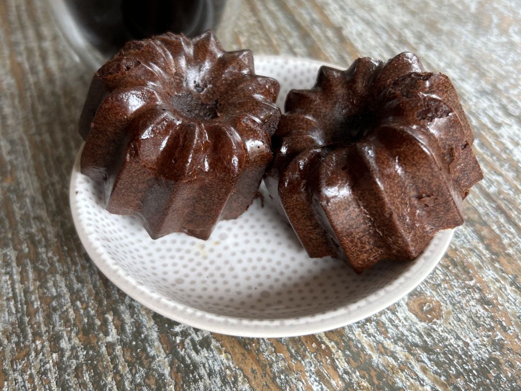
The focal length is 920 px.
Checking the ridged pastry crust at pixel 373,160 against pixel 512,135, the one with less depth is the ridged pastry crust at pixel 373,160.
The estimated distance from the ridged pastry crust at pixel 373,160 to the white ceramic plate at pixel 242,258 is 5.1 cm.
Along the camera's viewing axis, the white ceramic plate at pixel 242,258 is 26.0 cm out.
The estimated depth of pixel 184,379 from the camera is 23.4 cm.
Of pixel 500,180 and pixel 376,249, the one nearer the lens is pixel 376,249.
